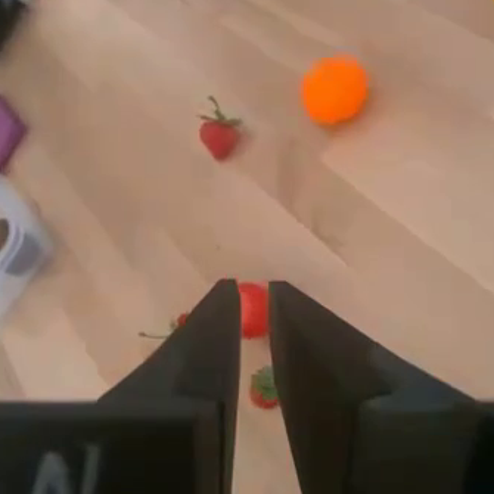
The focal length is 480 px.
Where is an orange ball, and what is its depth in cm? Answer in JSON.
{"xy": [335, 86], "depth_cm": 36.3}
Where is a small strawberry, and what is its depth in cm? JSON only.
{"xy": [263, 391], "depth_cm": 35.5}
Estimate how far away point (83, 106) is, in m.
0.569
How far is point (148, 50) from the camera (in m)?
0.530
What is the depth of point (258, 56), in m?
0.447
